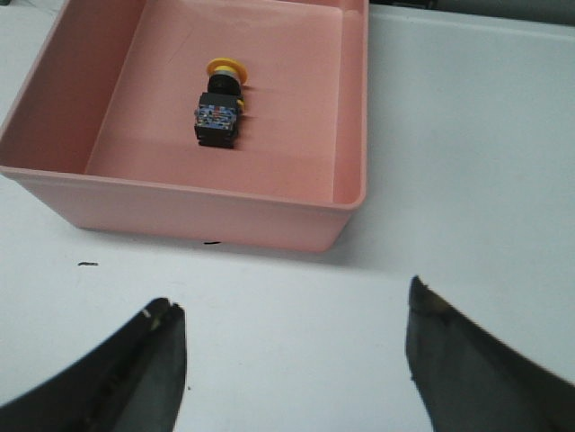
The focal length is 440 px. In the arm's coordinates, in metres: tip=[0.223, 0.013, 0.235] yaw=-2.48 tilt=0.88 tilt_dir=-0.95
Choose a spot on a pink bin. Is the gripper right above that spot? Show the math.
Pink bin: at (99, 139)
Where the gripper would land: (283, 411)
Gap right in the picture ≈ -0.167 m
Gap up in the picture ≈ 0.229 m
Picture right, in the arm's axes = (cos(yaw), sin(yaw)) = (cos(-2.48), sin(-2.48)) = (-0.789, -0.614)
Picture up, in the arm's axes = (-sin(yaw), cos(yaw)) = (0.614, -0.789)
Move = gap right × picture right + gap up × picture up = -0.167 × (-0.789, -0.614) + 0.229 × (0.614, -0.789) = (0.272, -0.078) m
New position = tip + move = (0.223, 0.013) + (0.272, -0.078) = (0.495, -0.065) m
Length of the move = √(0.272² + (-0.078)²) = 0.283 m
Lined up (within 0.02 m)? 0.283 ≥ 0.02, so no
